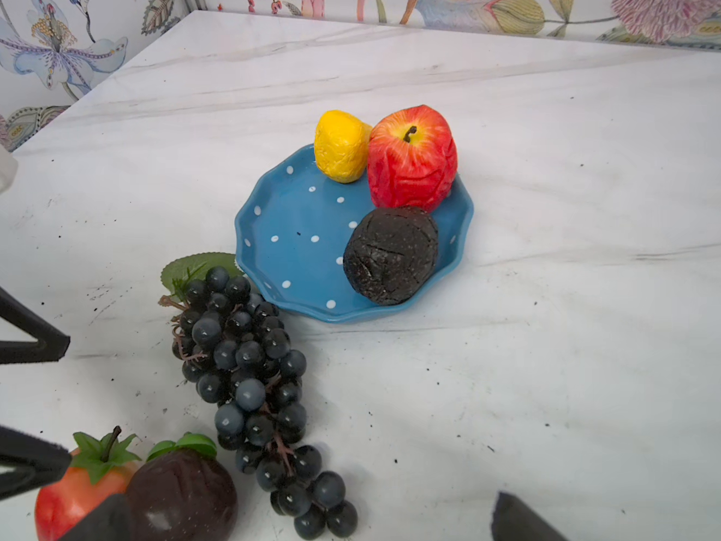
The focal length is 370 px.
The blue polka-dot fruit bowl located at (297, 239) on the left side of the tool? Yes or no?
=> yes
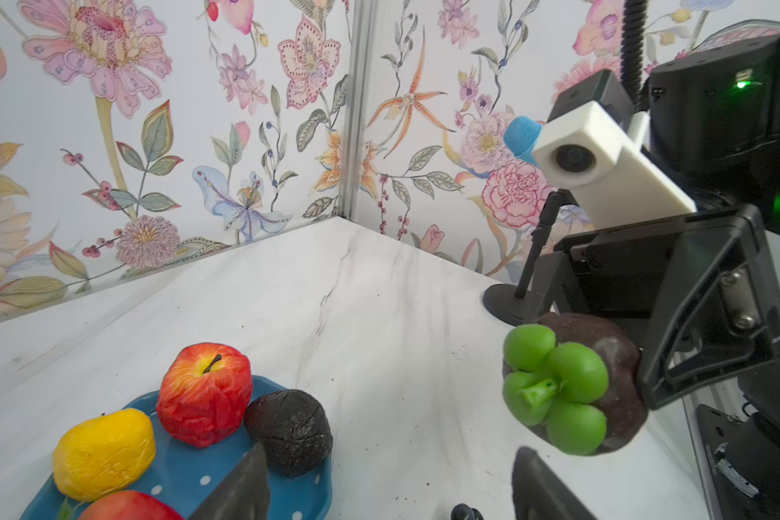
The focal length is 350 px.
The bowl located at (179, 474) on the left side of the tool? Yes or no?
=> yes
